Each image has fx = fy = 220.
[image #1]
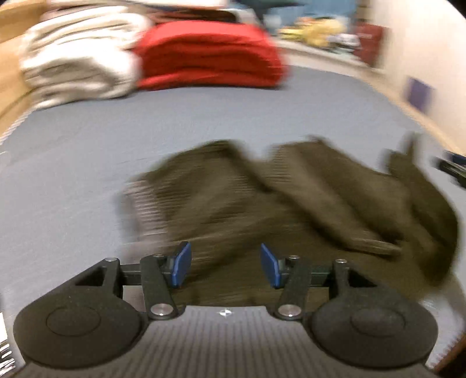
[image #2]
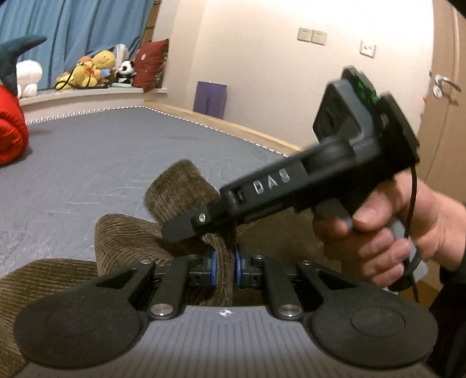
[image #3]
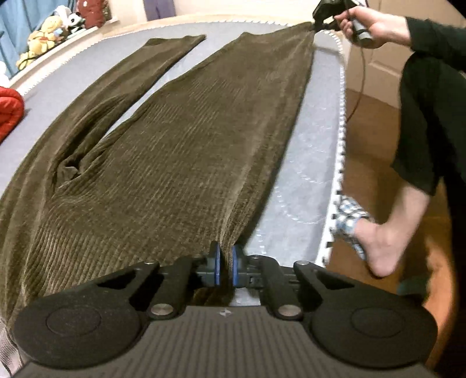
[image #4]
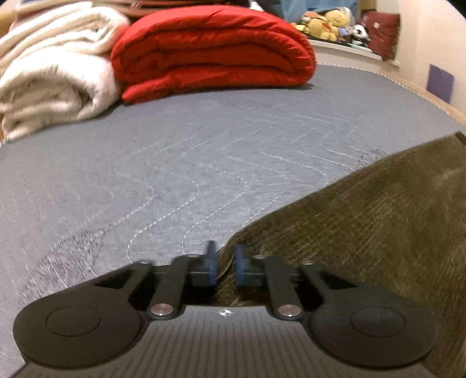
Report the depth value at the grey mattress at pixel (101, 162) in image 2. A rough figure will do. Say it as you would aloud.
five hundred twenty-one millimetres
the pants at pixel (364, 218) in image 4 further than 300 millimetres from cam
no
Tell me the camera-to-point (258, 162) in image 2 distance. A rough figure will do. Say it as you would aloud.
seven hundred forty-eight millimetres
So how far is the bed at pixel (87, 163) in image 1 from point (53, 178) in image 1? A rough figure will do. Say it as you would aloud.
ninety-two millimetres
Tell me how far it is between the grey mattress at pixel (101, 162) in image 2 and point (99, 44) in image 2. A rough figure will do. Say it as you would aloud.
one thousand six hundred sixty-nine millimetres
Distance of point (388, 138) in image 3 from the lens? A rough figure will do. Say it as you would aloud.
nine hundred thirty-six millimetres
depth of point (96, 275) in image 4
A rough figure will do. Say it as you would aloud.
one hundred sixty-six millimetres
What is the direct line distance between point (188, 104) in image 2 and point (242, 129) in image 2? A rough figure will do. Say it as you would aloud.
seven hundred twenty-eight millimetres
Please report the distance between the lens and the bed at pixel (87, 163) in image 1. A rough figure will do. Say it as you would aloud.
three hundred ninety-seven millimetres
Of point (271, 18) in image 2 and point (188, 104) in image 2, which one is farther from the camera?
point (188, 104) in image 2
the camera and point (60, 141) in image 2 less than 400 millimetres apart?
no
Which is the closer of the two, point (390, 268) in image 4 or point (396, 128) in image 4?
point (390, 268) in image 4
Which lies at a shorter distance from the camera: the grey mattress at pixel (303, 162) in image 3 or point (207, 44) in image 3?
the grey mattress at pixel (303, 162) in image 3
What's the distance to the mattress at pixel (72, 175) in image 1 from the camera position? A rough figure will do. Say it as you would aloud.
three hundred seventy millimetres
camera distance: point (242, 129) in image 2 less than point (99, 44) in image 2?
yes
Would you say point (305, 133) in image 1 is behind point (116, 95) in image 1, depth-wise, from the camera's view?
no
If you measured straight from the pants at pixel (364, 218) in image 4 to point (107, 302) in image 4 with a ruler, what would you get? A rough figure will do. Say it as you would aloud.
two hundred nineteen millimetres
